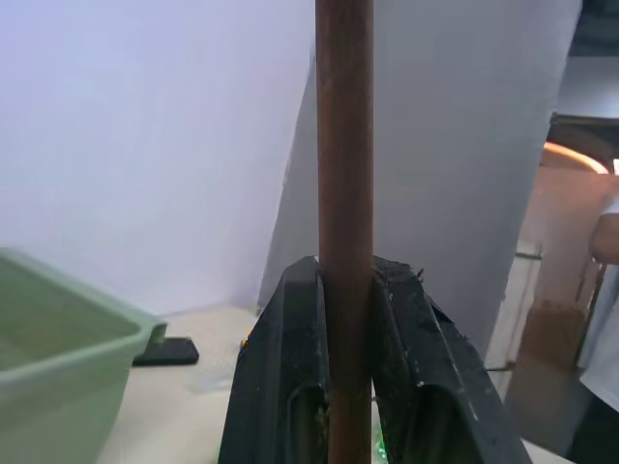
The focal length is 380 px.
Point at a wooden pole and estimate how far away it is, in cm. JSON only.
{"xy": [344, 47], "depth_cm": 7.4}
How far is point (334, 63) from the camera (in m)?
0.07
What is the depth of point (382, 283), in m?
0.08
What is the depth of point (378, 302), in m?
0.08
